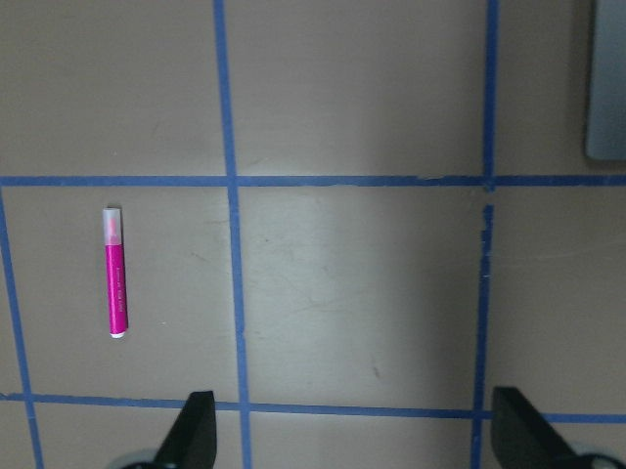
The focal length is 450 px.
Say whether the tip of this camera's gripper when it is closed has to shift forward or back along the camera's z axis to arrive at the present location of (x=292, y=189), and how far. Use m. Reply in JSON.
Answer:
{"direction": "forward", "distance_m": 0.274}

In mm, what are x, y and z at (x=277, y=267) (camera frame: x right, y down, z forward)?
(-38, 31, 451)

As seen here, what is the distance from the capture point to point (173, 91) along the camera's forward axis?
0.425 metres

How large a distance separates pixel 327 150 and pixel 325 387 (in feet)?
0.795

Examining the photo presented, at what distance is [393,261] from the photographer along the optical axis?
441 mm

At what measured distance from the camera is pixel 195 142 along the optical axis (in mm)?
433

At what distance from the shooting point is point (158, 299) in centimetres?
46.6

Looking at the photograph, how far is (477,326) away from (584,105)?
22.5cm

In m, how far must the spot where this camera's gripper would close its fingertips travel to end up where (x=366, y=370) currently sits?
0.318

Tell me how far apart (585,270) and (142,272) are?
43.3 cm

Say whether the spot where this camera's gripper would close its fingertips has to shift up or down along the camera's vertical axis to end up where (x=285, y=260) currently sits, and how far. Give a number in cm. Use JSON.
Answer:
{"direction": "up", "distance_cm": 3.4}

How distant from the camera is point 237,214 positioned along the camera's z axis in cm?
44.3

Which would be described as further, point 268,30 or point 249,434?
point 249,434

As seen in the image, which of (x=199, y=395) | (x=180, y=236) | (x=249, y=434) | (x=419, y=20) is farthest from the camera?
(x=249, y=434)

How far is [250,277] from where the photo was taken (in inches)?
17.91

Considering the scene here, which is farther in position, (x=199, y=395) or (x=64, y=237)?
(x=64, y=237)

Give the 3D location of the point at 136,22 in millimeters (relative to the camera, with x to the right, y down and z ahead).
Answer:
(-165, -196, 416)

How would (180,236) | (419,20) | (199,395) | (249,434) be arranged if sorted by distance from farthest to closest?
(249,434) > (180,236) > (419,20) > (199,395)

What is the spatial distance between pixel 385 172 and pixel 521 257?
153 millimetres

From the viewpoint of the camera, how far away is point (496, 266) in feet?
1.424

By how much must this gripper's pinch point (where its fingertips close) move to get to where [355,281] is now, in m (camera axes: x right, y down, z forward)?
(0.027, -0.012, 0.288)

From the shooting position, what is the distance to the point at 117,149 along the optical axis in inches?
17.31

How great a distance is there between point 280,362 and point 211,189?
0.190 metres

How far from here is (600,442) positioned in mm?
462

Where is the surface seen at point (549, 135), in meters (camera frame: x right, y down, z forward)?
(0.210, -0.091, 0.408)

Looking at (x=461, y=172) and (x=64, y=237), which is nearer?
(x=461, y=172)

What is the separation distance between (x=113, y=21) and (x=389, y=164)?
0.942 ft
